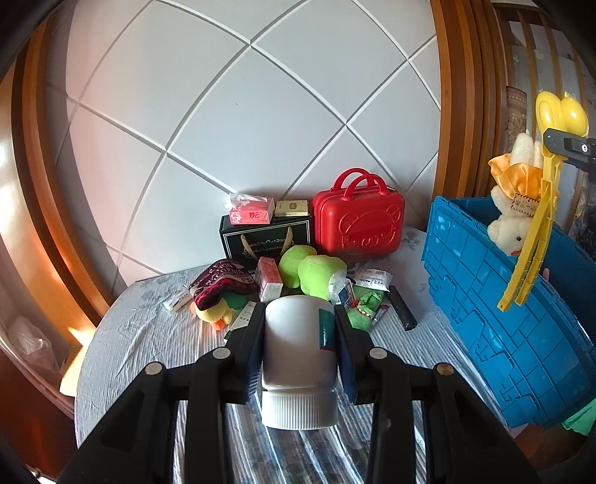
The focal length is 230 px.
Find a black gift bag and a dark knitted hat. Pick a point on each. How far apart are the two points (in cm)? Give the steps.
Black gift bag: pixel (265, 238), depth ≈ 68.8 cm
Dark knitted hat: pixel (224, 283), depth ≈ 52.7 cm
Offset across the image ≈ 13.9 cm
Depth offset = 68.8 − 52.7 = 16.1 cm
Total distance = √(offset across the image² + depth offset²) = √(13.9² + 16.1²) = 21.3 cm
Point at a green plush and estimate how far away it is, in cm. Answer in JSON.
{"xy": [309, 272], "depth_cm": 60.6}
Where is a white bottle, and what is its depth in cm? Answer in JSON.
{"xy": [298, 357], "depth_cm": 8.5}
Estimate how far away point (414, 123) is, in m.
0.748
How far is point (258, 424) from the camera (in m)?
0.361
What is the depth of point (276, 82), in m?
0.563
